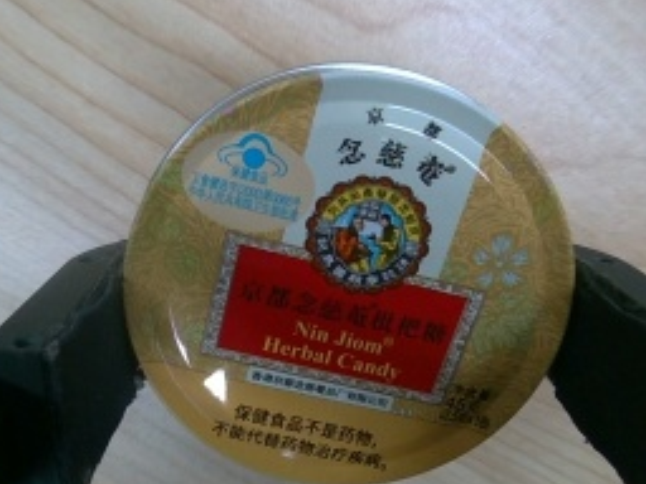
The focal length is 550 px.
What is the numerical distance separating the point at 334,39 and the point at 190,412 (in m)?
0.077

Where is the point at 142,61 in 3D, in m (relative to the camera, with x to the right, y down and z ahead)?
(-0.037, -0.037, 0.111)

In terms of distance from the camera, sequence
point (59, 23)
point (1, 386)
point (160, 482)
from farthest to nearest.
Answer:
point (160, 482) → point (59, 23) → point (1, 386)

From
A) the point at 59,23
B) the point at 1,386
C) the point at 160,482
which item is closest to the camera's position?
the point at 1,386

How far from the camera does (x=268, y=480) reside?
0.468ft

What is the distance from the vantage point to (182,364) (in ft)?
0.238

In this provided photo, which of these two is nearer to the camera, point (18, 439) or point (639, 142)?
point (18, 439)

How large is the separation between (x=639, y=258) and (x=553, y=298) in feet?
0.227

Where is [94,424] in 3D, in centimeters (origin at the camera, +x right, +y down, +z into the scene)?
(-3.1, 2.5, 7.3)

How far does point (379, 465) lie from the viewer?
0.079 m

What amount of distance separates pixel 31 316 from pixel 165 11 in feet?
0.227

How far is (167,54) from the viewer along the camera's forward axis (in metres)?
0.111

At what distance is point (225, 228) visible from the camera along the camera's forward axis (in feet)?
0.219

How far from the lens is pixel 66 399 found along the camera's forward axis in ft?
0.212

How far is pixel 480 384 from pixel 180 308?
0.137ft

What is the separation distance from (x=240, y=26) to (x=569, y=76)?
68 mm

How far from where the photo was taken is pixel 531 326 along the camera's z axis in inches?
2.89

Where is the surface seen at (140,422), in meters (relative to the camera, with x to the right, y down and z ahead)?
(-0.046, 0.046, 0.136)

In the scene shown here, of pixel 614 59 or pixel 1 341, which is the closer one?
pixel 1 341

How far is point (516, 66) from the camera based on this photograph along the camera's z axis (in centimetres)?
11.4

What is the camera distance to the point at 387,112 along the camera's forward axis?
0.063 meters

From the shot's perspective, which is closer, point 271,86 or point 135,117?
point 271,86

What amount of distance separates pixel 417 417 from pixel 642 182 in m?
0.082
